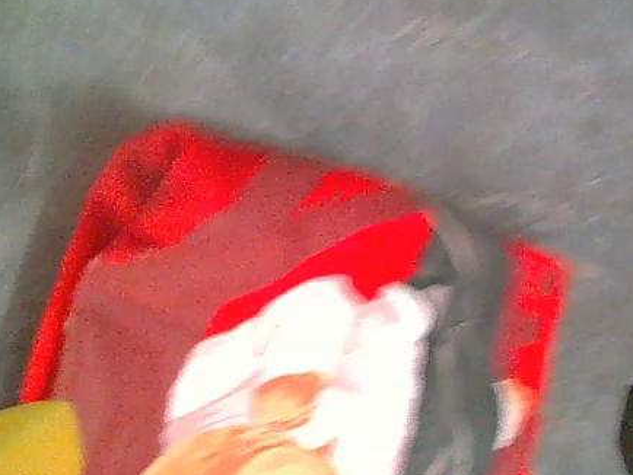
Operator: Move the end effector until it points at the red cloth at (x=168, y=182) — how far in each direction, sideways and vertical? Use millimeters.
Robot: left by 50 mm / up by 7 mm
Operator: How far to go forward till I'm level with the red cloth? Use millimeters.
Robot: 76 mm
